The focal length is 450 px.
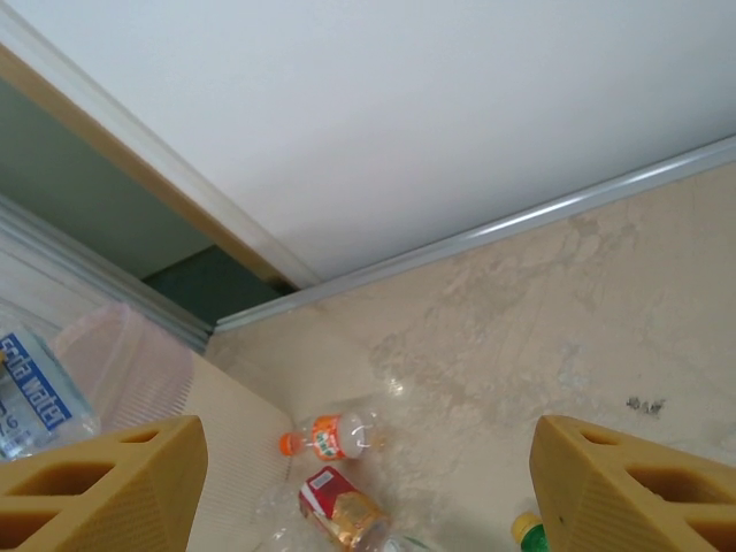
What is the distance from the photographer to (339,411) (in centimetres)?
64.9

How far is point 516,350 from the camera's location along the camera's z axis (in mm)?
539

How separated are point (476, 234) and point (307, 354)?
0.340 m

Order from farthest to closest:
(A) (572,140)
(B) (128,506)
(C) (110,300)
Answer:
(C) (110,300) → (A) (572,140) → (B) (128,506)

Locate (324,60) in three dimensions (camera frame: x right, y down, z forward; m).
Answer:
(-0.052, -0.274, 0.581)

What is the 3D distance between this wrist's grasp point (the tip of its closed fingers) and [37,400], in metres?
0.323

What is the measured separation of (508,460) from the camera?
470 mm

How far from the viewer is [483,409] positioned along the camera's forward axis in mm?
520

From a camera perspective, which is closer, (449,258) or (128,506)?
(128,506)

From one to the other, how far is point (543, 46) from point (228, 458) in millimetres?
622

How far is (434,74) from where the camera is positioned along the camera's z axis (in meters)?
0.576

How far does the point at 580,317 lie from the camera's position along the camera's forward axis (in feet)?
1.689

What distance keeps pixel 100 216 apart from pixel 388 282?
120.47 inches

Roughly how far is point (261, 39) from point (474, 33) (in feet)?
0.865

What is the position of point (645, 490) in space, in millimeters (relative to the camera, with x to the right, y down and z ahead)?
(39, 30, 63)

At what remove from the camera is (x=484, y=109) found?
0.605 metres

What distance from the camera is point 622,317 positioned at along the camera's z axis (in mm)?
485

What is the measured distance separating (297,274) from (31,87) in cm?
53.3

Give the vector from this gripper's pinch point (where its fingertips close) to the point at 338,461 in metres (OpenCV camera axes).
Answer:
(-0.036, 0.216, 0.505)

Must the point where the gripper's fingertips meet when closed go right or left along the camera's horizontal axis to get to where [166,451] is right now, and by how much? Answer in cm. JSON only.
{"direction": "left", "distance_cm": 3.5}

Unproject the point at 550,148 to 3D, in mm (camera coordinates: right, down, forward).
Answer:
(261, -176, 637)

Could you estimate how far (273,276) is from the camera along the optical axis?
3.190ft

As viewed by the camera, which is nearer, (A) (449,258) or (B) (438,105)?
(B) (438,105)

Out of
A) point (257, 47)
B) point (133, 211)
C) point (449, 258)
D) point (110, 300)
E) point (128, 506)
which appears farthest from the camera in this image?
point (133, 211)

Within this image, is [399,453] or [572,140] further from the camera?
[572,140]

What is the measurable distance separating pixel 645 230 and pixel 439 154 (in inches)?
11.45

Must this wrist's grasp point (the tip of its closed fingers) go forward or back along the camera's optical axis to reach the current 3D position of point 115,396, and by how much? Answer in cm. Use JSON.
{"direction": "forward", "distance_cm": 35.9}
